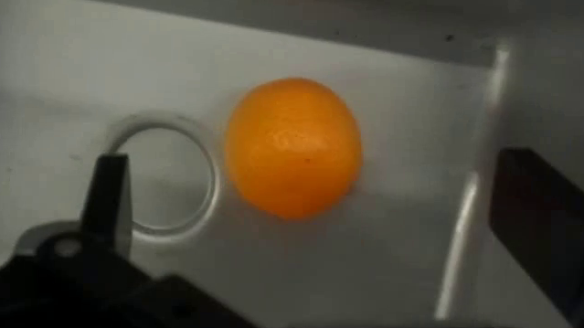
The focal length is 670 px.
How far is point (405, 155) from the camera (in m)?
0.213
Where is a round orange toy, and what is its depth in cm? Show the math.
Location: (292, 135)
Edge pixels: (242, 98), (341, 197)
Span in the image = √((341 − 242)² + (197 − 98)²) = 140 px
Physical span ≈ 4.3 cm
Depth = focal length × physical span / span in the image = 670 × 4.3 / 140 = 20.6 cm
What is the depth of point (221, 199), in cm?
22.9
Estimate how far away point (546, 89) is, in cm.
17.9
